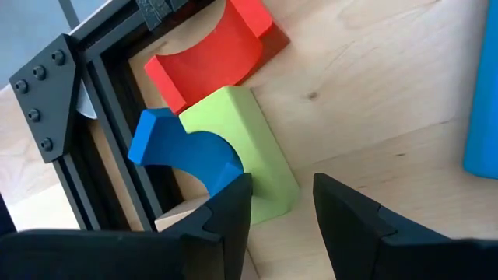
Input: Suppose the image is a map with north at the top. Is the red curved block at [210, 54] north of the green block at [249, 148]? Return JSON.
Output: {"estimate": "yes"}
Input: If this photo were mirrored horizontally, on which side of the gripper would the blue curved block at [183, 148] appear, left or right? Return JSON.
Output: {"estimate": "right"}
